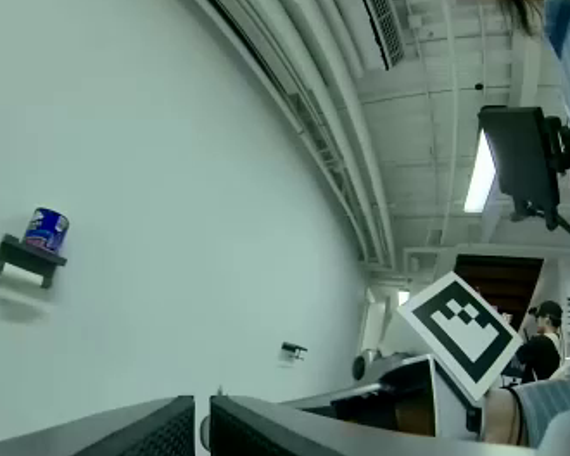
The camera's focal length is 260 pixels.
When the point at column 144, row 158 and the point at column 277, row 99 are compared by distance to the camera, the closer is the point at column 144, row 158.
When the point at column 144, row 99 and the point at column 329, row 306 are compared by distance to the camera, the closer is the point at column 144, row 99.
When the point at column 291, row 49 and the point at column 116, row 123 are compared by distance to the camera, the closer is the point at column 116, row 123.
The point at column 227, row 47 appears at a camera distance of one hundred thirty-eight centimetres.
The straight-line distance between the point at column 291, row 49 and the point at column 144, row 158 is one hundred five centimetres.
The distance from the point at column 277, row 99 to the point at column 227, row 47 is forty-four centimetres.
